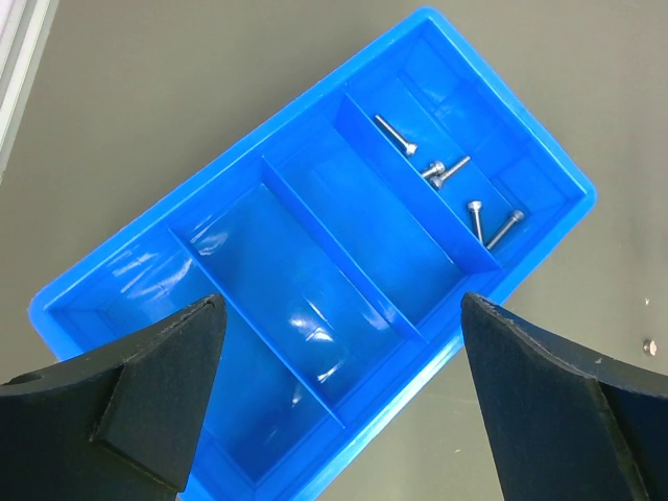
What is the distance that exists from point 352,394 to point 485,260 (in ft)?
0.49

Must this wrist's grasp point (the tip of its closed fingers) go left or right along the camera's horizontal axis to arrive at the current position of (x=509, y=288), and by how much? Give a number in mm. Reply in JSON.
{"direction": "right", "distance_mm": 118}

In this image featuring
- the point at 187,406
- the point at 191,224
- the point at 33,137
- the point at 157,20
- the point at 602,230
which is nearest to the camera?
the point at 187,406

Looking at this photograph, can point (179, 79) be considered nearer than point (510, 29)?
Yes

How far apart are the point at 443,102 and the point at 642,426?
13.49 inches

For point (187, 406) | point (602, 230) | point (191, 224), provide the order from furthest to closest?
point (602, 230) > point (191, 224) > point (187, 406)

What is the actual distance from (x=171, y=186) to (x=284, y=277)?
12.1 centimetres

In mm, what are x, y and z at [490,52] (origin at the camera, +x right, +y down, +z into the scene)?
(152, -201, 408)

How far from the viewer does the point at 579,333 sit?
0.38m

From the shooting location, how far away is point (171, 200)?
0.26m

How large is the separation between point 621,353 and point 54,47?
1.895 feet

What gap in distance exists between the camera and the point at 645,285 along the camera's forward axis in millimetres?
397

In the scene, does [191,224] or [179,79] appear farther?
[179,79]

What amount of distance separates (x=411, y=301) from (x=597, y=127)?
0.27 meters

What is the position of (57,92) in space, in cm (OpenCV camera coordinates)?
(-23.6, -13.3, 33.7)

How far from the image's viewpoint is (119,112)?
1.124 feet

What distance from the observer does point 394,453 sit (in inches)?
13.24

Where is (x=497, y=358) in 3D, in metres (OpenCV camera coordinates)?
(0.044, 0.030, 0.114)

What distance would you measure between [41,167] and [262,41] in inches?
8.53

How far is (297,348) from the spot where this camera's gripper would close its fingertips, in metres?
0.20

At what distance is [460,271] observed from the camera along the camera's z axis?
0.36 meters

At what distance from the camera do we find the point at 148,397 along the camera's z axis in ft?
0.30

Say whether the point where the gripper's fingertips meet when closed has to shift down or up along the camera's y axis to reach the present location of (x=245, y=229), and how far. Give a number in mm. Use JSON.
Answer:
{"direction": "up", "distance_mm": 38}

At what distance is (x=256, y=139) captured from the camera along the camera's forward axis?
271mm

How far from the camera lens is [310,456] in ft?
0.90

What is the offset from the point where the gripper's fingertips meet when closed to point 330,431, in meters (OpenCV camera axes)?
(-0.007, 0.109, 0.139)

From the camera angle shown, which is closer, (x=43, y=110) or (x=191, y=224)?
(x=191, y=224)
